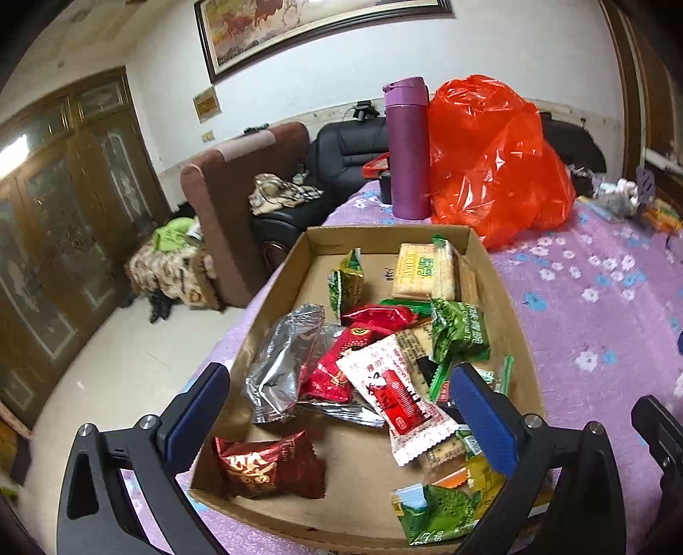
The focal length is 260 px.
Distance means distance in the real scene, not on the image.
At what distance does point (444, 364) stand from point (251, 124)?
2.269m

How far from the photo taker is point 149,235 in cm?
243.3

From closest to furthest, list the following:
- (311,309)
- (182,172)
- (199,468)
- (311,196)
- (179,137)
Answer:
(199,468) < (311,309) < (182,172) < (311,196) < (179,137)

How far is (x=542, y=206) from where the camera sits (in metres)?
0.274

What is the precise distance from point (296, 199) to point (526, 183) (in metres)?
1.189

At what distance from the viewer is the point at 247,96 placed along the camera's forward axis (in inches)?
62.64

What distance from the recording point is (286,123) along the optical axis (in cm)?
168.4

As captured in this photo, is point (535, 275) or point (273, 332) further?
point (535, 275)

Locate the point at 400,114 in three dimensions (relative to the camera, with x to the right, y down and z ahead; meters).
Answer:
(0.085, -0.246, 0.308)

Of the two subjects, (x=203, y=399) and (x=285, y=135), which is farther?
(x=285, y=135)

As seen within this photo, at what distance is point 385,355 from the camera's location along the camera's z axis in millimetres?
147

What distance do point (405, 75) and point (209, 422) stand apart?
1.835m

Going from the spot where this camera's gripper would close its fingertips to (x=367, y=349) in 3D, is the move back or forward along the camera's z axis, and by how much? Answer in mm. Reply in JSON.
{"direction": "forward", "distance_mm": 25}

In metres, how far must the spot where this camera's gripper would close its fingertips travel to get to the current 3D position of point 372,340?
0.042

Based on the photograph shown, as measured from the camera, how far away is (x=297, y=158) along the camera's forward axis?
1574 mm

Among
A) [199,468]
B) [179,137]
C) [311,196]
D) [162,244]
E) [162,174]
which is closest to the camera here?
[199,468]

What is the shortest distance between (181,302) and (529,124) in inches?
86.47

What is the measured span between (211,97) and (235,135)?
467 mm

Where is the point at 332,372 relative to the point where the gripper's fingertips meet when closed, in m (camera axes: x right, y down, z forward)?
(-0.005, 0.017, 0.023)

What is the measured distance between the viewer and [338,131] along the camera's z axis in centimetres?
143.8

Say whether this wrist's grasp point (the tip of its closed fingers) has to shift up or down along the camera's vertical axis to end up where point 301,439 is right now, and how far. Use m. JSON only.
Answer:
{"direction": "down", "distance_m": 0.052}

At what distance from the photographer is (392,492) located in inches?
4.82

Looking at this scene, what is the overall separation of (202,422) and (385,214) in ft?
1.270

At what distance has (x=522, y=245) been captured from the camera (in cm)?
28.9

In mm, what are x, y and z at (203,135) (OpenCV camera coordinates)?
(-1309, -1448, 1943)

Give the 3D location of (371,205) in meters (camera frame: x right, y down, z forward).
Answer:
(0.054, -0.146, 0.452)

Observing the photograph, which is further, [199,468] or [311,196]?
[311,196]
